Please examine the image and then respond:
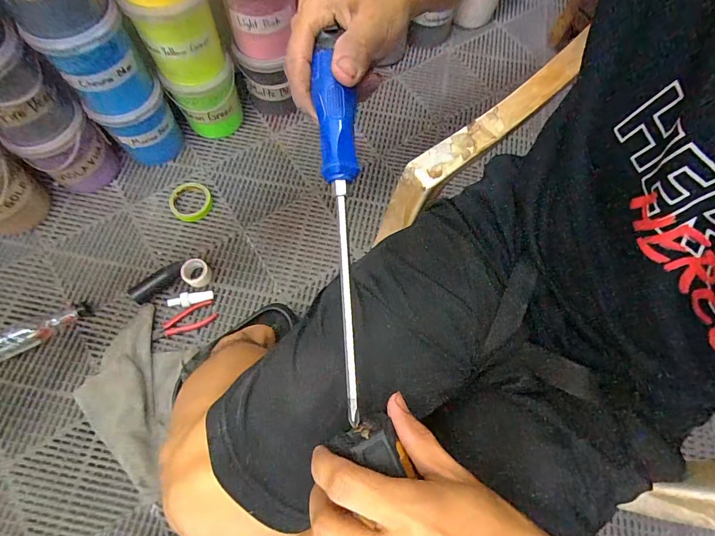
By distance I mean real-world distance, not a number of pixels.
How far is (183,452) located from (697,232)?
34.5 centimetres

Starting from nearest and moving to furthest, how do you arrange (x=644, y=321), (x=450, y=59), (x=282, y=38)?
(x=644, y=321) → (x=282, y=38) → (x=450, y=59)

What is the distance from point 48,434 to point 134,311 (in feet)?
0.88

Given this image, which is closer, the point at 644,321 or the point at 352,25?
the point at 352,25

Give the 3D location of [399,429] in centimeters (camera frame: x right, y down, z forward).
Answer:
(2.6, 10.1, 23.5)

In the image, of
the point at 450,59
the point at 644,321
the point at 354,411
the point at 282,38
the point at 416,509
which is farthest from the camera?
the point at 450,59

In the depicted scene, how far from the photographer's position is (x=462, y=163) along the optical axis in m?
0.43

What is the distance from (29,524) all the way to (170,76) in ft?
2.90

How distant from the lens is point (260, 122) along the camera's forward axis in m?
1.00

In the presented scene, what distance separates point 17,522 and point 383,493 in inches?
33.43

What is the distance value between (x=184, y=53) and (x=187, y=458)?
779 millimetres

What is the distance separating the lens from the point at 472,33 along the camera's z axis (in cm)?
109.1

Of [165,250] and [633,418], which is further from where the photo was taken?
[165,250]

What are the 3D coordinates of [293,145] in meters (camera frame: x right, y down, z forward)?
(-0.166, -0.314, 0.967)

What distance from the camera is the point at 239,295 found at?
829mm

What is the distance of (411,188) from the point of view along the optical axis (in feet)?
1.44

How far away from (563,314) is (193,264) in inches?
28.32

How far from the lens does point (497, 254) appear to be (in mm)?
366

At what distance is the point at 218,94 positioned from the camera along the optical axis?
856mm

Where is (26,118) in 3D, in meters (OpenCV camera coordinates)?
(-0.612, -0.276, 0.694)

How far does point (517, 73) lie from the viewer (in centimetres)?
110.8

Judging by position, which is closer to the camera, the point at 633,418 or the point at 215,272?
the point at 633,418

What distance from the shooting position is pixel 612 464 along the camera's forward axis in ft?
1.03
